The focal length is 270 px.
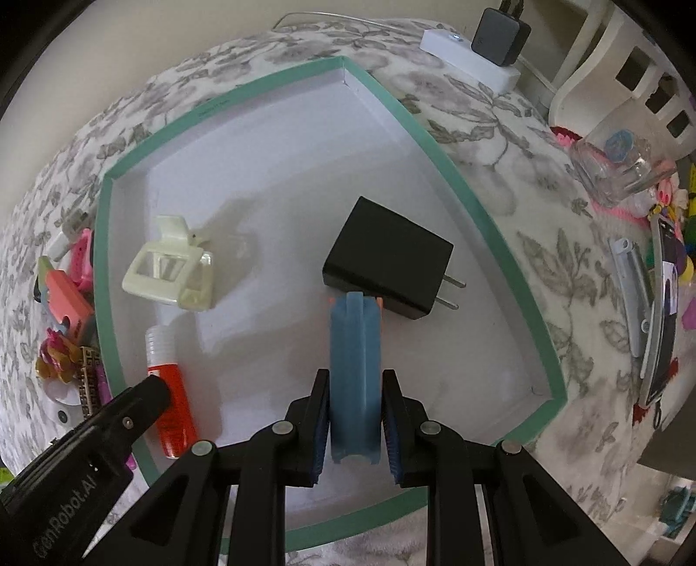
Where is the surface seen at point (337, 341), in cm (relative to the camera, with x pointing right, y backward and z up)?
(-0.5, -9.8, -1.3)

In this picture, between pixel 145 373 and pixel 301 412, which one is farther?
pixel 145 373

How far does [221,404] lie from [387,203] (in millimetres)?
150

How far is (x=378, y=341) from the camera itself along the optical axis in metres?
0.098

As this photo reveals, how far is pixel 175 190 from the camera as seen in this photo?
0.157 meters

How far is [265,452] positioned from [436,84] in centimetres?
29.9

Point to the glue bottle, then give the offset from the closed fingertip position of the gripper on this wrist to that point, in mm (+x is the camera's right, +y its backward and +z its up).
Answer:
(172, 392), offset (-96, 16, -9)

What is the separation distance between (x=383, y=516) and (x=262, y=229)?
0.168 meters

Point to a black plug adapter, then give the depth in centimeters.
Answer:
[387,257], 11.5 centimeters

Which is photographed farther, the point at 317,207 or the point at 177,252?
the point at 317,207

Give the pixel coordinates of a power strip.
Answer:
(470, 59)

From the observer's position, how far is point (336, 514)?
0.390 feet

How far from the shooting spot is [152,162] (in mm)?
159

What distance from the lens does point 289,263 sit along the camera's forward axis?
14.3 centimetres

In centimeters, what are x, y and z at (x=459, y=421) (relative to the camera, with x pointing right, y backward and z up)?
(5.8, -12.7, -6.2)

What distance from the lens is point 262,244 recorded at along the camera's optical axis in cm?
14.6

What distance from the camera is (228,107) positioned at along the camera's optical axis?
0.512 ft

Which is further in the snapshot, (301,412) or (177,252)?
(177,252)

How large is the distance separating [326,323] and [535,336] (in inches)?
4.40

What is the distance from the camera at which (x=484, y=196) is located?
0.155 m
